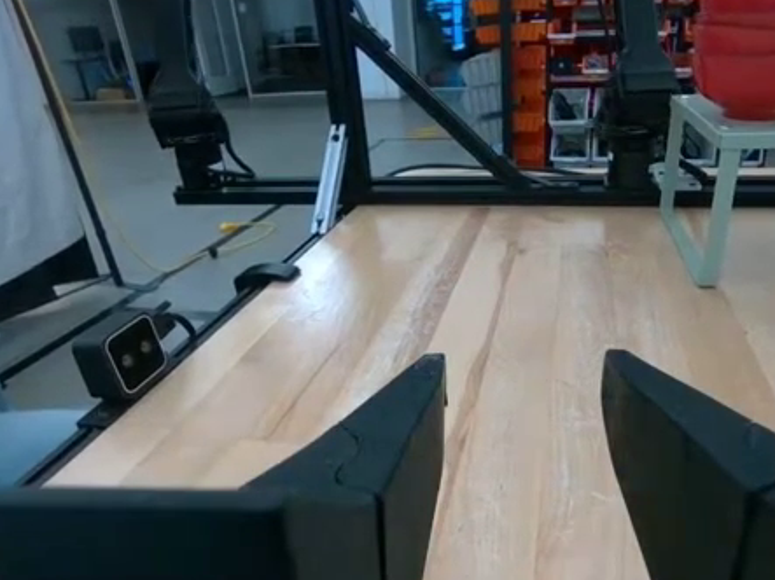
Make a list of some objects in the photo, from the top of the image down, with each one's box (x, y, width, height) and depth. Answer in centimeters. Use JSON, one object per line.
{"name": "orange storage bin", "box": [513, 45, 33, 27], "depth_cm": 246.2}
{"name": "orange storage bin", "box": [513, 75, 33, 28], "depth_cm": 248.4}
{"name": "orange storage bin", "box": [514, 110, 32, 23], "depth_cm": 254.7}
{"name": "orange storage bin", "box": [513, 133, 35, 35], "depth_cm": 258.6}

